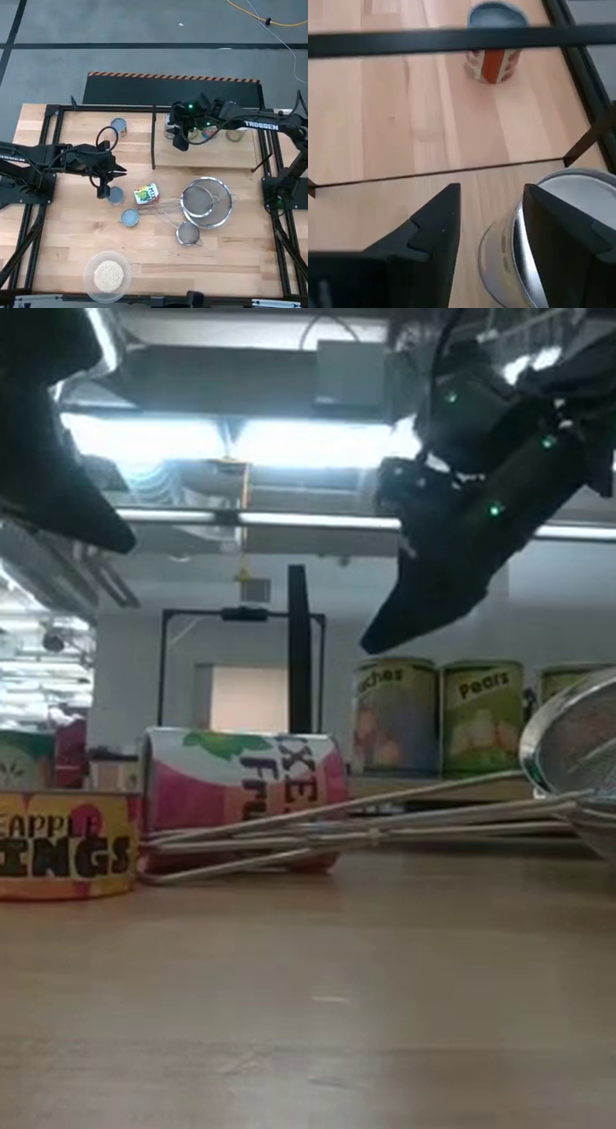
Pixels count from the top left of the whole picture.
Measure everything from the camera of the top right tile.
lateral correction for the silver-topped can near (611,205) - Right
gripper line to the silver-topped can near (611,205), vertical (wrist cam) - Down by 1 cm
